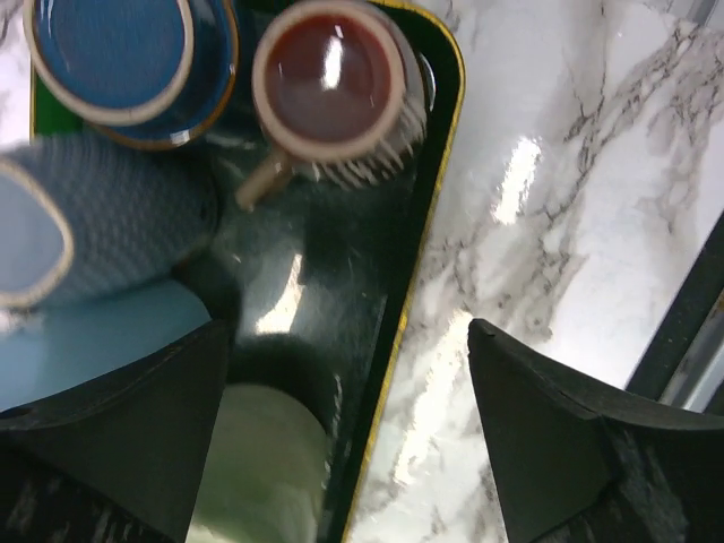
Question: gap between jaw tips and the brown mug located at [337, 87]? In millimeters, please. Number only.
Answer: 76

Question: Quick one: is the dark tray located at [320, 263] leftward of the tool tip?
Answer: Yep

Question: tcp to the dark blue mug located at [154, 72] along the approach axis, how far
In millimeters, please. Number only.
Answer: 47

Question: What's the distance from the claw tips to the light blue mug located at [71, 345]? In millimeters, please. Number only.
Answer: 101

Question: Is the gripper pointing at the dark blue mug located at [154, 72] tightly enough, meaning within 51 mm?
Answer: Nope

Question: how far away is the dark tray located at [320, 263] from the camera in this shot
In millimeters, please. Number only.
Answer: 225

